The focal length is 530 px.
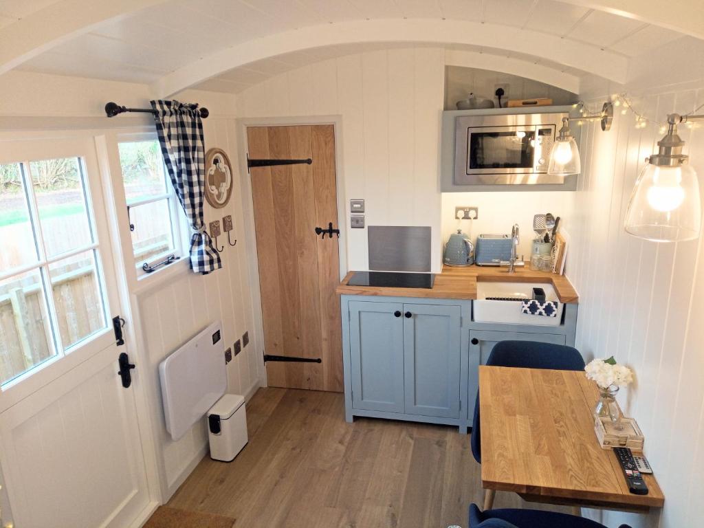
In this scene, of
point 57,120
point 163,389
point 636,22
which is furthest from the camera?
point 163,389

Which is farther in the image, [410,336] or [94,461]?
[410,336]

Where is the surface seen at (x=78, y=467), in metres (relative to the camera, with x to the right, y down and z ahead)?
(-1.18, 0.88, 2.30)

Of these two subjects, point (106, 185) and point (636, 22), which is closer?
point (636, 22)

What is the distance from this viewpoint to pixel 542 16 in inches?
75.0

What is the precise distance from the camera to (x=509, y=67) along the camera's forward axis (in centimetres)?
321

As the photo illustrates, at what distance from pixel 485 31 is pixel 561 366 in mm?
1578

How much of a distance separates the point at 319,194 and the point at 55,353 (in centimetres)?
195

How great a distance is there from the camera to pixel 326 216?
12.0 ft

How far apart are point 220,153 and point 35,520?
2165 millimetres

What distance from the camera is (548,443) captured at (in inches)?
76.0

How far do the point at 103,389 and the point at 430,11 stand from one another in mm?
2201

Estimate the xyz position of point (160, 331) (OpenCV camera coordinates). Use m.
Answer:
(-1.00, 0.35, 2.79)

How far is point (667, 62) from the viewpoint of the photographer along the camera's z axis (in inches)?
64.4

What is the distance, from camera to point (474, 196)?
3.65 m

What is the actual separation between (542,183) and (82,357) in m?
2.62

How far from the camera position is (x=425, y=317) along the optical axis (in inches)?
128

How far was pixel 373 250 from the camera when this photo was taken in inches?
144

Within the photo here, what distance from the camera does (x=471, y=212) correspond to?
12.0 feet

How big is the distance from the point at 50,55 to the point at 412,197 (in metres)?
2.20

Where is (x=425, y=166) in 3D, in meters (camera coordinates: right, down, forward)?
(0.47, -0.62, 3.41)

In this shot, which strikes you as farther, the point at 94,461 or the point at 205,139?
the point at 205,139

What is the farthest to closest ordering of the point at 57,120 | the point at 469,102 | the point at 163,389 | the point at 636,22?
the point at 469,102, the point at 163,389, the point at 57,120, the point at 636,22
